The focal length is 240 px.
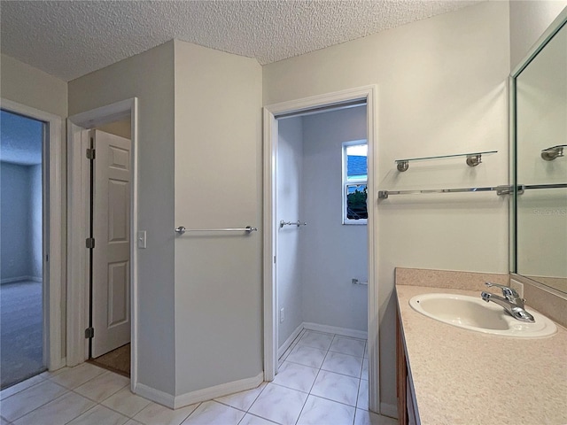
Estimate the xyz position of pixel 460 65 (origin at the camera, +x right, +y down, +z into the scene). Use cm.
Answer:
(100, -83, 137)

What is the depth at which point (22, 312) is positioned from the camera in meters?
3.25

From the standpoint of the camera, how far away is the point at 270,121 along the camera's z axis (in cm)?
183

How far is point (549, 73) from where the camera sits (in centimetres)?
104

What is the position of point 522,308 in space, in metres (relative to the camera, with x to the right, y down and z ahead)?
(0.95, 0.38, 0.96)

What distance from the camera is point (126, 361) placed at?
6.89 ft

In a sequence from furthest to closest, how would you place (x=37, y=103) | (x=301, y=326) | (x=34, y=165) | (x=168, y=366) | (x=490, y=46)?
(x=34, y=165)
(x=301, y=326)
(x=37, y=103)
(x=168, y=366)
(x=490, y=46)

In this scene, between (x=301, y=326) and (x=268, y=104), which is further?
(x=301, y=326)

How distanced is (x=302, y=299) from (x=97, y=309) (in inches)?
77.6

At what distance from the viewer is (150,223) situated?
166 centimetres

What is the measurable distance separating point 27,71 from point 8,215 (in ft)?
15.2

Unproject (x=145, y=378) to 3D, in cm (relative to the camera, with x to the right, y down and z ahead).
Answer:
(-95, 115, 167)

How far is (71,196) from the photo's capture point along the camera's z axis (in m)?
2.04

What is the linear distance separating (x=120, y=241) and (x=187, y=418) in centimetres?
163

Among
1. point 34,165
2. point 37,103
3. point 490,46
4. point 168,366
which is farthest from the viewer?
point 34,165

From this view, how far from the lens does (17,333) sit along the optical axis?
2598 mm

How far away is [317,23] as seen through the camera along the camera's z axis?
1469 mm

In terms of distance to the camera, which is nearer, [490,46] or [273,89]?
[490,46]

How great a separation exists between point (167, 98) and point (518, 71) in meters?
2.00

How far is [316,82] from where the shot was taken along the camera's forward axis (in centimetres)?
171

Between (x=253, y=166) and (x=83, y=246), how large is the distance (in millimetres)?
1645

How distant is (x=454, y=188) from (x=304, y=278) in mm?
1816

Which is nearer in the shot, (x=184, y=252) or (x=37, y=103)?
(x=184, y=252)
